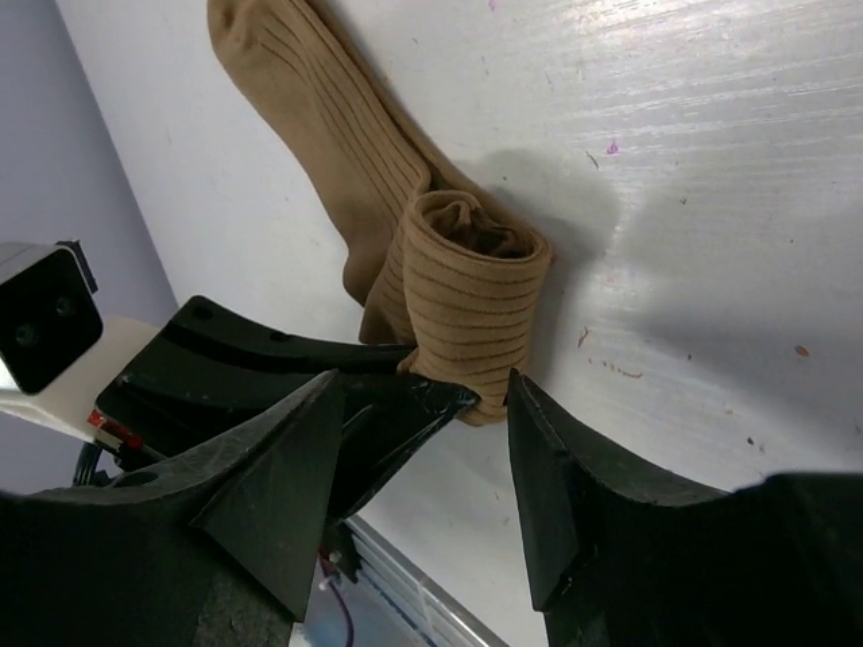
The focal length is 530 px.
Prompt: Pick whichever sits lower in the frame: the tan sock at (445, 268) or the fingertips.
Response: The fingertips

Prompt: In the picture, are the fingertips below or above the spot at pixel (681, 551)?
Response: Above

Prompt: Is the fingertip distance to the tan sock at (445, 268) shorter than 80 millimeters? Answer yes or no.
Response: Yes

